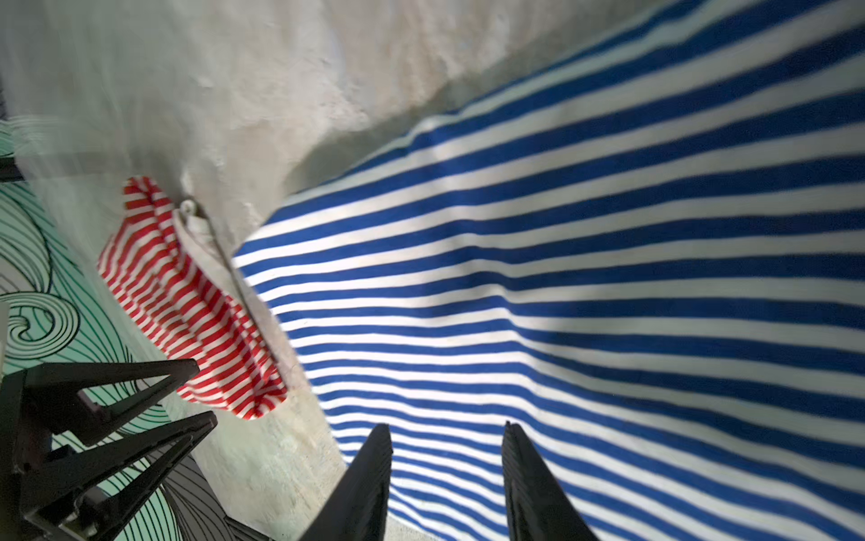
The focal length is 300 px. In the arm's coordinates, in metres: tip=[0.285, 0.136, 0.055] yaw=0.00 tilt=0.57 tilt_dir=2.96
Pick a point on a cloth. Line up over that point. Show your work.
Cloth: at (196, 323)
Going straight down, the gripper lands at: (490, 365)
Gap right in the picture ≈ -0.224 m
Gap up in the picture ≈ -0.040 m, ignoring height (the point only appears above the landing spot because of the viewpoint)
Picture right, in the arm's axes = (cos(yaw), sin(yaw)) = (cos(0.00), sin(0.00)) = (1.000, 0.000)
Picture up, in the arm's axes = (-sin(yaw), cos(yaw)) = (0.000, 1.000)
Move = gap right * picture right + gap up * picture up = -0.224 * (1.000, 0.000) + (-0.040) * (0.000, 1.000) = (-0.224, -0.040) m
New position = tip + move = (0.285, 0.136) + (-0.224, -0.040) = (0.061, 0.096) m
Distance to move = sqrt((-0.224)^2 + (-0.040)^2) = 0.228 m
Lined up before moving (within 0.02 m)? 0.228 >= 0.02, so no
